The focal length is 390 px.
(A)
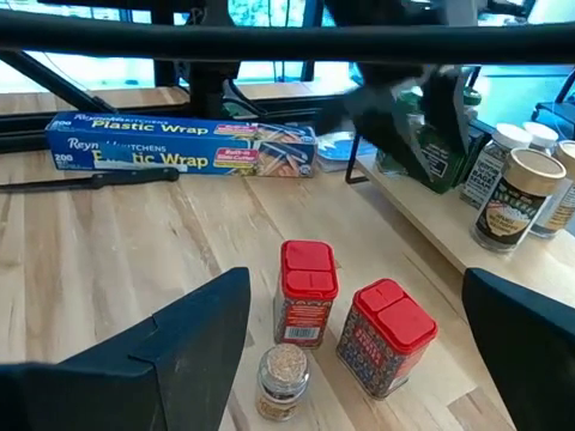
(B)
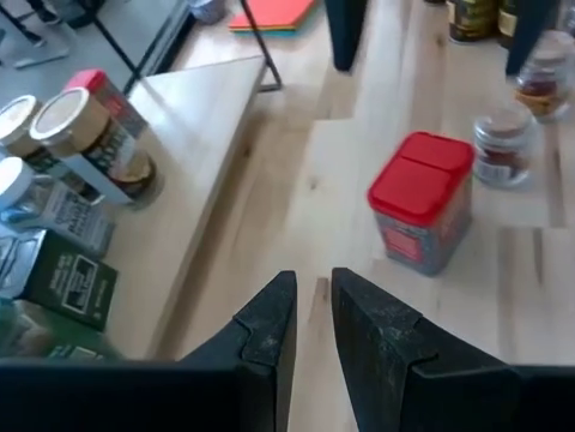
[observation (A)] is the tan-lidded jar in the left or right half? right
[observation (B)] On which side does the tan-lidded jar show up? left
